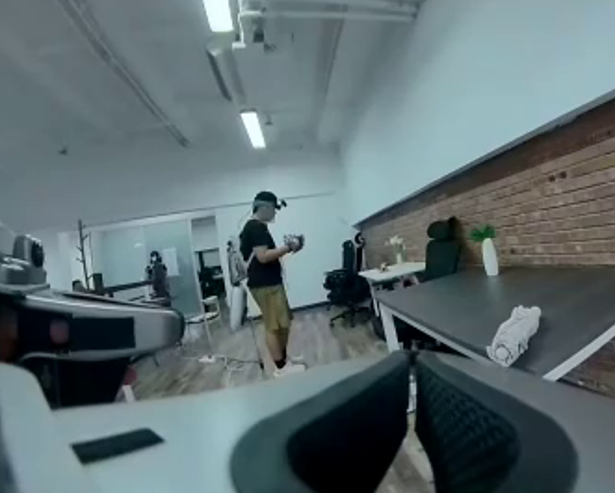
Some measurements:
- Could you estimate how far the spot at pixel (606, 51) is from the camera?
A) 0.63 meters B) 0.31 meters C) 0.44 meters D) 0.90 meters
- C) 0.44 meters
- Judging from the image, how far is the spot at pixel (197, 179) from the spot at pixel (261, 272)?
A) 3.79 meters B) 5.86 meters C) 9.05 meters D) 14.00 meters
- A) 3.79 meters
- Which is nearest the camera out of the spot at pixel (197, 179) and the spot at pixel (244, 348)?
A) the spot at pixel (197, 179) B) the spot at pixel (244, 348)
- B) the spot at pixel (244, 348)
